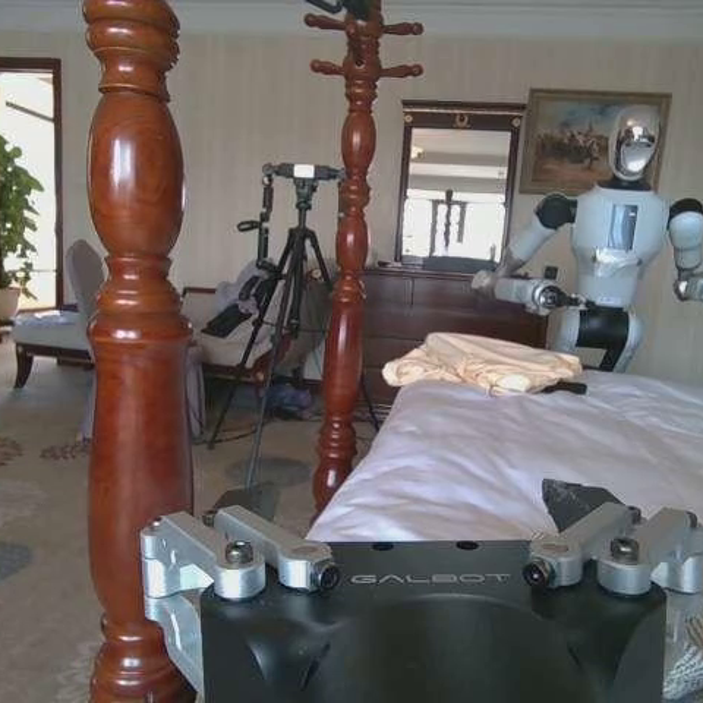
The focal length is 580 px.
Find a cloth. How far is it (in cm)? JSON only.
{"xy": [501, 366], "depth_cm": 142.8}
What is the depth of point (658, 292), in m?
3.547
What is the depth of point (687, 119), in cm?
337.9
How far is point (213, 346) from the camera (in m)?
3.252
